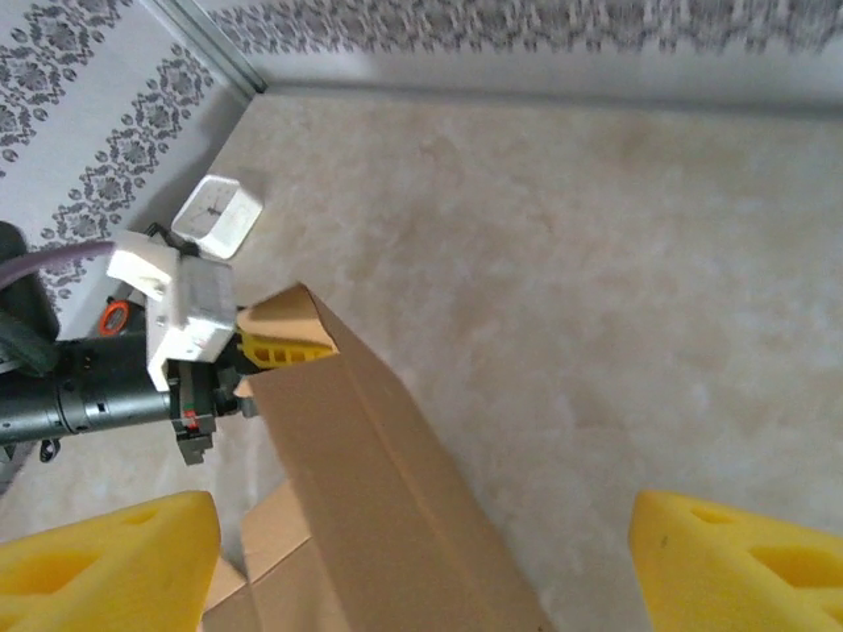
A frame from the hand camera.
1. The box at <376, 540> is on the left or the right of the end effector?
Left
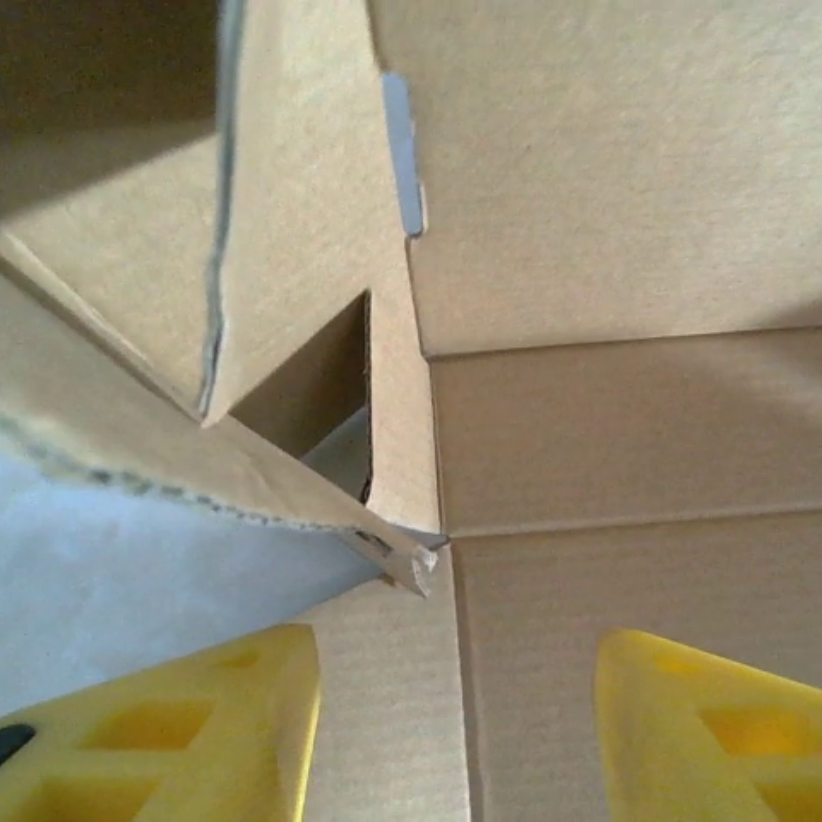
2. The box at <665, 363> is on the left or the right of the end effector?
Right
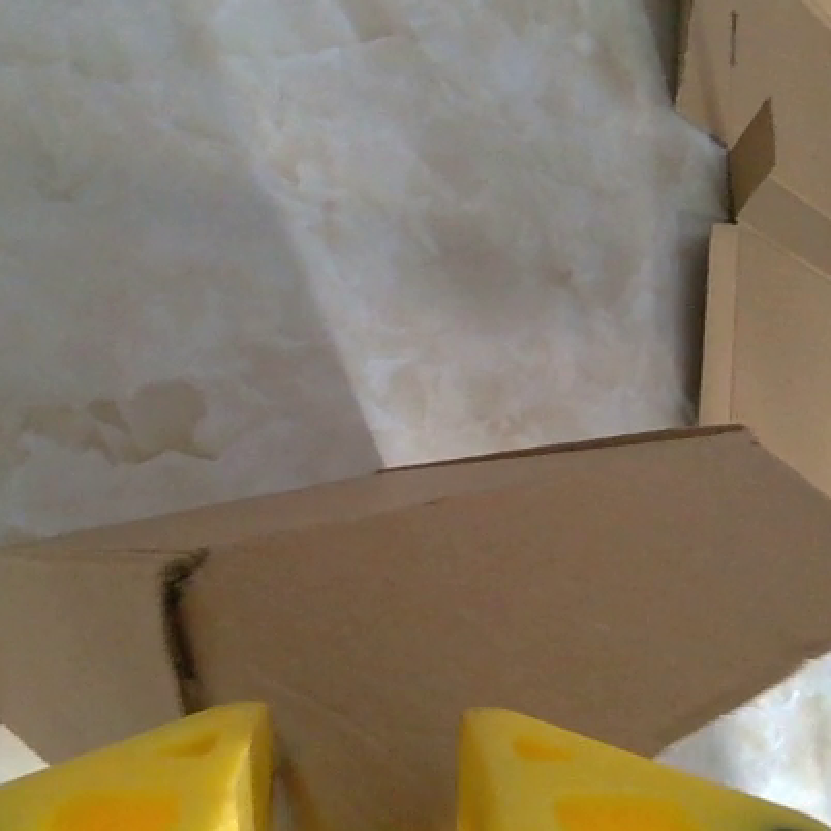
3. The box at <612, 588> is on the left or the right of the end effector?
Right
